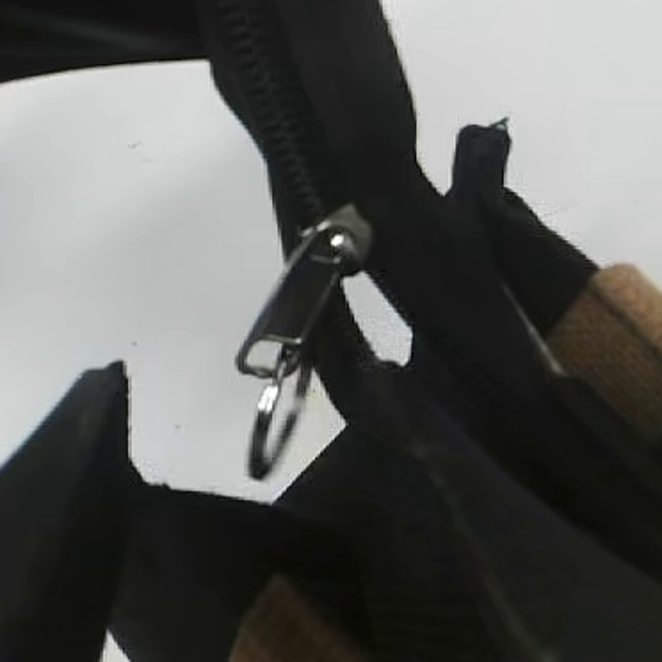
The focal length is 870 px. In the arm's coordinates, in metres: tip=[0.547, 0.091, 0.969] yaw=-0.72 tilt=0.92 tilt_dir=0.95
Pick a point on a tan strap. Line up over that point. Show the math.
Tan strap: at (643, 342)
Where the gripper would land: (312, 604)
Offset right in the picture ≈ 0.064 m
Offset up in the picture ≈ 0.019 m
Picture right, in the arm's axes = (cos(yaw), sin(yaw)) = (cos(-0.72), sin(-0.72)) = (0.752, -0.659)
Picture up, in the arm's axes = (-sin(yaw), cos(yaw)) = (0.659, 0.752)
Move = offset right · picture right + offset up · picture up = 0.064 · (0.752, -0.659) + 0.019 · (0.659, 0.752) = (0.061, -0.028) m
New position = tip + move = (0.547, 0.091) + (0.061, -0.028) = (0.608, 0.063) m
Length of the move = √(0.061² + (-0.028)²) = 0.067 m
Lined up already (within 0.02 m)? 0.067 ≥ 0.02, so no
